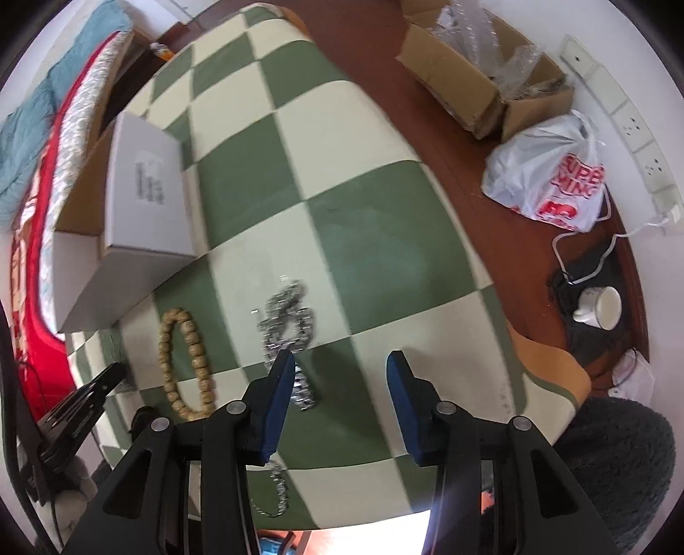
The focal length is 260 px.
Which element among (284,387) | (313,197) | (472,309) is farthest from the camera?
(313,197)

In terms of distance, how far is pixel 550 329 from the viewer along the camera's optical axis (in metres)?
0.461

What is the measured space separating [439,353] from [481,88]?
0.510 metres

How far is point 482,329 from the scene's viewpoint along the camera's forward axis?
120mm

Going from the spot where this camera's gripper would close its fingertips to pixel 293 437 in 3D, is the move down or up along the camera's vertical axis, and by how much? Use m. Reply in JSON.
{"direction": "down", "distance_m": 0.057}

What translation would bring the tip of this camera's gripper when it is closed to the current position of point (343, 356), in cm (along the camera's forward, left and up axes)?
(0.9, 0.0, 0.1)

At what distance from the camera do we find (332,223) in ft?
0.456

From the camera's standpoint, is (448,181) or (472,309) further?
(448,181)

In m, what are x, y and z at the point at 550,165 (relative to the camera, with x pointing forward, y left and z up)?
(0.323, -0.382, 0.227)

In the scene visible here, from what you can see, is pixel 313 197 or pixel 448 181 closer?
pixel 313 197

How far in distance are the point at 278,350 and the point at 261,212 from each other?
0.083 metres

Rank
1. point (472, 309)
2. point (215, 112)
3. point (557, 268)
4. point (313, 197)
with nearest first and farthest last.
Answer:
1. point (472, 309)
2. point (313, 197)
3. point (215, 112)
4. point (557, 268)

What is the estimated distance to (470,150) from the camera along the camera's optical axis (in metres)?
0.506

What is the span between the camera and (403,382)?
0.308 ft

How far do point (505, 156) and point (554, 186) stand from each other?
120 mm

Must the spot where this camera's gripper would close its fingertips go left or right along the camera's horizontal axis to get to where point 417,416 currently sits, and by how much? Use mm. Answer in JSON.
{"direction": "right", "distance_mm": 24}

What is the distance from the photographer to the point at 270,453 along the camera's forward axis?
0.070 m

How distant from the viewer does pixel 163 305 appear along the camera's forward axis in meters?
0.175

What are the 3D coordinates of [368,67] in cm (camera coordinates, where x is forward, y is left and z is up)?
(56.9, -8.4, 66.2)

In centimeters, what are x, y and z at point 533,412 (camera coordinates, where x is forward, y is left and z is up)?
(13.2, -13.4, -8.5)

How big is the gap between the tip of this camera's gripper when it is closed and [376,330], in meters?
0.024

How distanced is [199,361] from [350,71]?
831 millimetres

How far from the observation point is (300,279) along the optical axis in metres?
0.144

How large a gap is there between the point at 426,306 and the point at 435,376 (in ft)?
0.122

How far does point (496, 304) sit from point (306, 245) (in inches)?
4.30

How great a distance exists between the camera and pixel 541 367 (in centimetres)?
16.2

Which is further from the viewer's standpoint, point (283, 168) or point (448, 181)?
point (448, 181)
